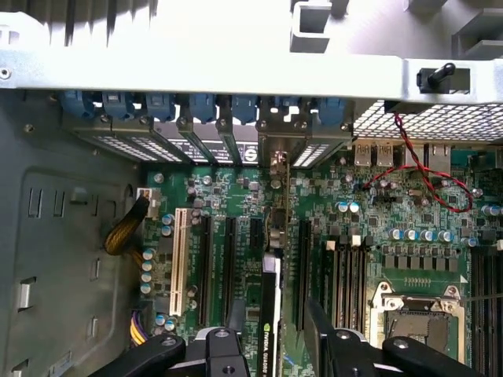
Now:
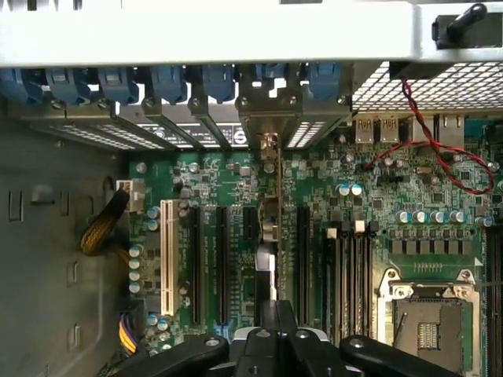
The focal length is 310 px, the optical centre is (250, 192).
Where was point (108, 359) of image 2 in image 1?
[119, 353]
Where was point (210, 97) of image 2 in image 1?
[235, 119]
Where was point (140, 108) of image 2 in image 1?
[175, 125]
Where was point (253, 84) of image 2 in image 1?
[271, 110]
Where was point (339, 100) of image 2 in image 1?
[343, 127]
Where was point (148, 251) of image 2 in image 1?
[160, 255]
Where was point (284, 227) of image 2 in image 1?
[288, 238]
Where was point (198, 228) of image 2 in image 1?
[208, 235]
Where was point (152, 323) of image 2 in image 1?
[159, 323]
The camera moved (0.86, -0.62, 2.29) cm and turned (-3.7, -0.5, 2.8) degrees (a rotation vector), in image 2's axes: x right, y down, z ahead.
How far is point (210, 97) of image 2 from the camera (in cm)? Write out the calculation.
Match in image 1: (235, 119)
Lens distortion: small
Without the rotation = (235, 119) rotated by (3.7, 0.5, -2.8) degrees = (233, 98)
Shift in x = 233 - 210 = 23 px
Pixels from centre = 233 - 250 = -17 px
Depth = (focal length * move right - pixels from centre * move ahead) / shift = (310 * 0.86 - (-17) * 2.29) / 23 = (266.6 - (-38.93)) / 23 = 305.53 / 23 = 13.3 cm
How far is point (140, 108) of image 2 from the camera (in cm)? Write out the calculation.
Match in image 1: (175, 125)
Lens distortion: small
Without the rotation = (175, 125) rotated by (3.7, 0.5, -2.8) degrees = (173, 108)
Shift in x = 173 - 140 = 33 px
Pixels from centre = 173 - 250 = -77 px
Depth = (focal length * move right - pixels from centre * move ahead) / shift = (310 * 0.86 - (-77) * 2.29) / 33 = (266.6 - (-176.33)) / 33 = 442.93 / 33 = 13.4 cm
